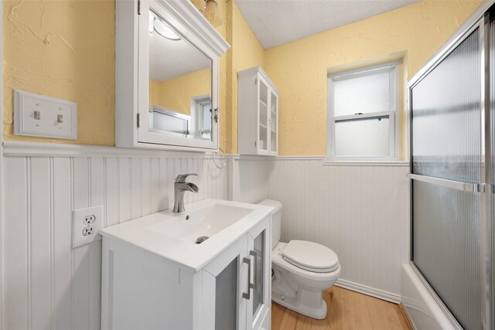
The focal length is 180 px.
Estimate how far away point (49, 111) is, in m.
0.52
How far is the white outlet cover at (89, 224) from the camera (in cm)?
59.3
